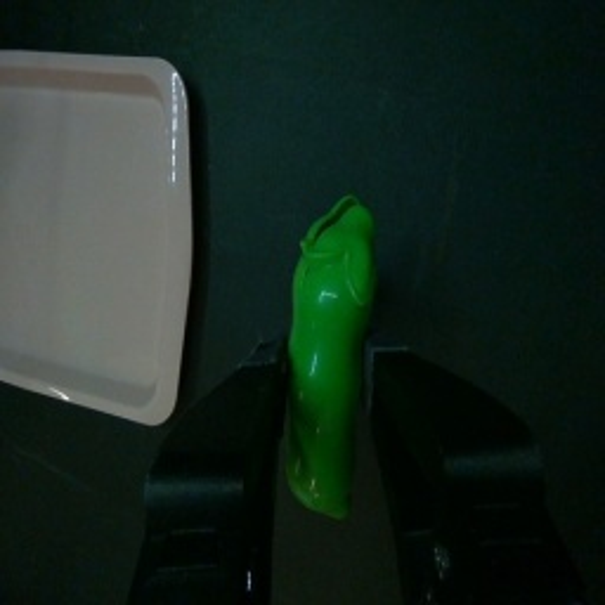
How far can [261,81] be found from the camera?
0.593ft

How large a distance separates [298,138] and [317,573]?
16.6 cm

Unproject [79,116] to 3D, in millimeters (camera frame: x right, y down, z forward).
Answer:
(-131, -80, 214)

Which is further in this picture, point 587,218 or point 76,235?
point 76,235

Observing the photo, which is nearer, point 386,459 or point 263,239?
point 386,459

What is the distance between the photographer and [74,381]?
0.749 feet

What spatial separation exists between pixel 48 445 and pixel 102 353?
2.92 inches

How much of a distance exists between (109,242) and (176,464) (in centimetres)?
17.5

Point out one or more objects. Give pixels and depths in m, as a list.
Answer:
- green pea [332,355]: 0.118 m

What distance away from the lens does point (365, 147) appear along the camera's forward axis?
0.168 m

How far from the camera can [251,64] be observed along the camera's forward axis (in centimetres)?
18.1

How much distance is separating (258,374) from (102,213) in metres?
0.160

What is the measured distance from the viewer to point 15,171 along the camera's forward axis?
23.4cm

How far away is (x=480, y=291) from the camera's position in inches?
6.22

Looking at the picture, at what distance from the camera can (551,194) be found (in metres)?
0.147

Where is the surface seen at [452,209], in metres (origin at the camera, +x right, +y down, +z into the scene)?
(0.064, -0.029, 0.159)

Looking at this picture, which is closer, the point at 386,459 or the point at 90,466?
the point at 386,459

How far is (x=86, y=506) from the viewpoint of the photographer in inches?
9.46
